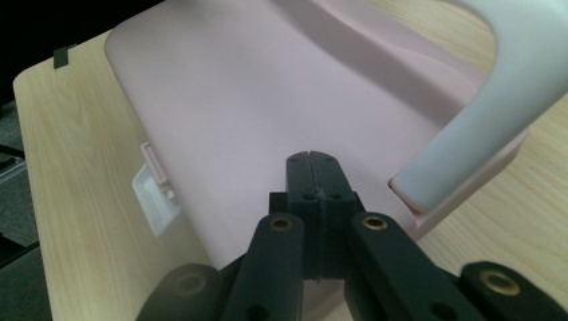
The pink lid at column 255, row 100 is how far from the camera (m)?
0.138
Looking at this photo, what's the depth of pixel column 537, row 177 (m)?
0.258
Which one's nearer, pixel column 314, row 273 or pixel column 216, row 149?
pixel column 314, row 273
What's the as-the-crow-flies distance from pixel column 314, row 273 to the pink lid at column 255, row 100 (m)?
0.087
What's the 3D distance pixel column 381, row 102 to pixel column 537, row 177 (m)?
0.233
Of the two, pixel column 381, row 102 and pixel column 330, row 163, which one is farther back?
pixel column 381, row 102
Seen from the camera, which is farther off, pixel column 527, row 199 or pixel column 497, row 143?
pixel column 527, row 199
